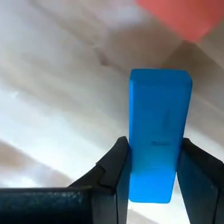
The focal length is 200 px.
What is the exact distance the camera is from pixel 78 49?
10.5cm

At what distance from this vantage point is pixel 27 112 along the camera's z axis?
0.441ft

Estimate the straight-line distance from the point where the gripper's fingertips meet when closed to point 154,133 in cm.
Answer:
2.3

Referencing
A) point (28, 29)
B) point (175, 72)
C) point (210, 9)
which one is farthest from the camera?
point (28, 29)

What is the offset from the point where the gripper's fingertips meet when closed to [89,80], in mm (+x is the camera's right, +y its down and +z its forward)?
(-34, -38, 6)

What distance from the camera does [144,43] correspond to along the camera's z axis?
9.7 centimetres

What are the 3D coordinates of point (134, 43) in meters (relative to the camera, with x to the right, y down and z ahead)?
(0.011, -0.033, 0.099)

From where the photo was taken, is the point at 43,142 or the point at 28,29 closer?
the point at 28,29

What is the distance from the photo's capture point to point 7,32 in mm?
108

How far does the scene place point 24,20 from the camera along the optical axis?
10.3 centimetres

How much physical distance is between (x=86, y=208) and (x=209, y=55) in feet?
0.297

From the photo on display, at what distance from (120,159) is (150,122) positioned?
0.020m

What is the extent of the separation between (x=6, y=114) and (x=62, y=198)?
0.392 ft

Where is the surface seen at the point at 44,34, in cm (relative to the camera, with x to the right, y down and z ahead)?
(-3.3, -3.9, 10.4)

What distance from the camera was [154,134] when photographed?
0.287 ft

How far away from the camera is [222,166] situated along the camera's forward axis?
6.8 cm

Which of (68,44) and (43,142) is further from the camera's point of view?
(43,142)

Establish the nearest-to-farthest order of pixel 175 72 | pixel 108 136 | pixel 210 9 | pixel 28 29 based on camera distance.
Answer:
1. pixel 210 9
2. pixel 175 72
3. pixel 28 29
4. pixel 108 136

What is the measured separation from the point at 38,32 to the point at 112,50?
0.037 metres

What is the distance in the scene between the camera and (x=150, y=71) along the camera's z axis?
8.5cm

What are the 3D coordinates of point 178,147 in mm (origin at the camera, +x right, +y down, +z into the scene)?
(30, 16, 88)

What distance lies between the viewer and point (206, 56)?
0.095 m

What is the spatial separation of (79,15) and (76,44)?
0.047 ft

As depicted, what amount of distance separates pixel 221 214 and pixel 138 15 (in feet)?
0.278

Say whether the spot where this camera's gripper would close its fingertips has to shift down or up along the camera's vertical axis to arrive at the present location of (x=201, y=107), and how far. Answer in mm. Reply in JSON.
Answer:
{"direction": "up", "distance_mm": 23}

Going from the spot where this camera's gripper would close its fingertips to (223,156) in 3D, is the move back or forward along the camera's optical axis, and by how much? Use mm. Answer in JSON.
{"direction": "forward", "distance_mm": 19}

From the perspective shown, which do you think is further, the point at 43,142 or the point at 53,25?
the point at 43,142
